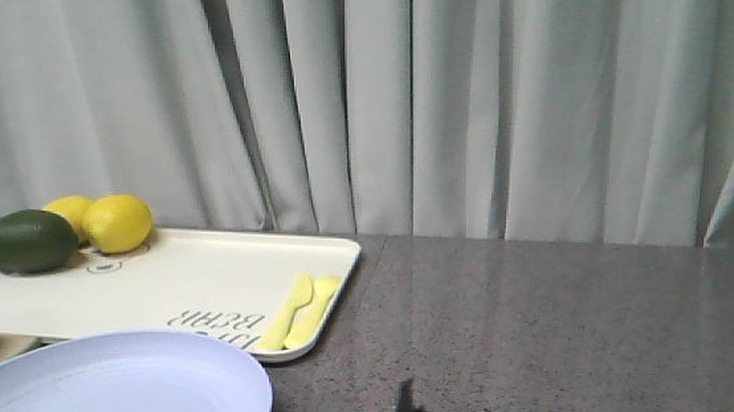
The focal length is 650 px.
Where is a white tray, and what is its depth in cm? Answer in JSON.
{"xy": [220, 285], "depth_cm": 66.8}
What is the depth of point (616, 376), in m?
0.52
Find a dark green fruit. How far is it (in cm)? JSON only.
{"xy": [29, 241], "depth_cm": 66.9}
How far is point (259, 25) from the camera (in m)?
0.72
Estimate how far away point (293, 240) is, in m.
0.77
